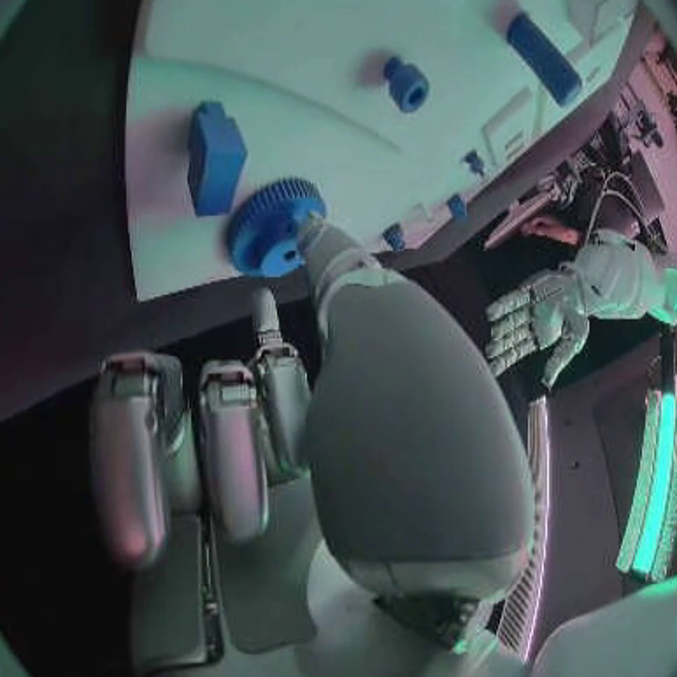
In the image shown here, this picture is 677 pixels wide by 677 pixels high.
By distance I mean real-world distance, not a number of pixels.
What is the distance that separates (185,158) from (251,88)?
1.26 inches

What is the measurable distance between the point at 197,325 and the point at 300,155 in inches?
6.23

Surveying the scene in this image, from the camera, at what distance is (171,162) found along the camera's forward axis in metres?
0.063

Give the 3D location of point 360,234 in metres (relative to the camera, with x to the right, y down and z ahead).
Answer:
(0.021, -0.079, 0.216)

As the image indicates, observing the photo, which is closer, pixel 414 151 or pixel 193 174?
pixel 193 174

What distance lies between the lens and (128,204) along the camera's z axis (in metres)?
0.064

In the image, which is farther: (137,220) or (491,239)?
(491,239)

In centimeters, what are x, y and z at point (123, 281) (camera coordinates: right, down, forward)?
(-11.8, -2.5, 9.6)

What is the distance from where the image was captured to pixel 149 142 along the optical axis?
0.173 ft

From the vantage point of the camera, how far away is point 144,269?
0.095m

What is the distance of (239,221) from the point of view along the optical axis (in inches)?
4.13

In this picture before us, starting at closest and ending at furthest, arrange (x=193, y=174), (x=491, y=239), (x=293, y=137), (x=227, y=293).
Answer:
(x=193, y=174) → (x=293, y=137) → (x=227, y=293) → (x=491, y=239)

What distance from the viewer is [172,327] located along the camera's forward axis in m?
0.167

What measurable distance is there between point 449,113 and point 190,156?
142 millimetres

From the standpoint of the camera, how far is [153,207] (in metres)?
0.073

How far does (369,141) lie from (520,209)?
1.679m

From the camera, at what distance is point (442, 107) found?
10.4 centimetres

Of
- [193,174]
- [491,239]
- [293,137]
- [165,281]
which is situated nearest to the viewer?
[193,174]

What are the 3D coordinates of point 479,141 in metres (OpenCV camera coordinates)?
(0.127, -0.140, 0.161)

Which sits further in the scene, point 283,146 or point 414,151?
point 414,151

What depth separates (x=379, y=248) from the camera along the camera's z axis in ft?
0.910

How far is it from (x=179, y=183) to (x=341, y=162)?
3.18 inches
